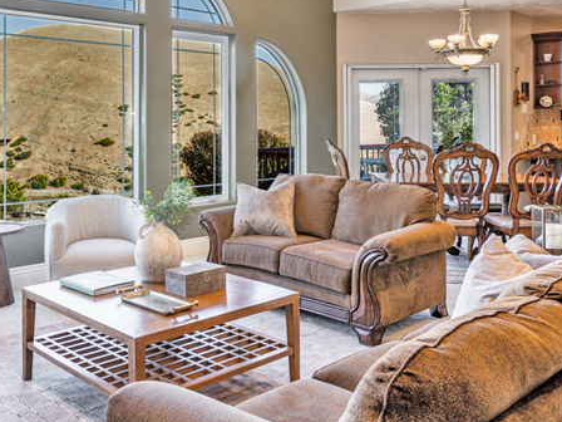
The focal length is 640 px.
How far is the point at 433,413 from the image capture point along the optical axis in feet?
3.89

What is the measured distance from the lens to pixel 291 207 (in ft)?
15.3

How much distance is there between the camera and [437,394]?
1.19 metres

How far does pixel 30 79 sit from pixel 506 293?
13.7ft

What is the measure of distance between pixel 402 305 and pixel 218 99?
3.28 metres

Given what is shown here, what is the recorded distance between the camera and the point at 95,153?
5.44 meters

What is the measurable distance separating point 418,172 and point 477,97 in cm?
240

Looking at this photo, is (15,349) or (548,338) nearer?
(548,338)

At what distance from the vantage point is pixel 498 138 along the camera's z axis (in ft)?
26.4

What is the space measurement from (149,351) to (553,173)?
13.5 feet

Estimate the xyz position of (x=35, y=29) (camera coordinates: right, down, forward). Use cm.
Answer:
(-198, -147, 486)

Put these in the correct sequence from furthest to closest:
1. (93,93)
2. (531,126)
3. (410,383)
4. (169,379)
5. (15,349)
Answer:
1. (531,126)
2. (93,93)
3. (15,349)
4. (169,379)
5. (410,383)

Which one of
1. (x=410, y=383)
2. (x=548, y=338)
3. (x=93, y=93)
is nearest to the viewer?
(x=410, y=383)

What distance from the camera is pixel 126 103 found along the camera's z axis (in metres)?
5.60

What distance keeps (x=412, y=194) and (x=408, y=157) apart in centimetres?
206

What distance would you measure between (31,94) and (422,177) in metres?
3.85

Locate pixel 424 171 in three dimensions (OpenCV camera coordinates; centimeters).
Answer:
(154, -46, 735)

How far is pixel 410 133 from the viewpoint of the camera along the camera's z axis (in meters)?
8.15

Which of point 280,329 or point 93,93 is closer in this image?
point 280,329

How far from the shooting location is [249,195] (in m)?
4.71

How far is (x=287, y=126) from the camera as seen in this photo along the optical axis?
7266 mm

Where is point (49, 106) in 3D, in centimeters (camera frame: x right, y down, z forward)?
(-191, -86, 502)

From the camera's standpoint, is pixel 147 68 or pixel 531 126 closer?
pixel 147 68
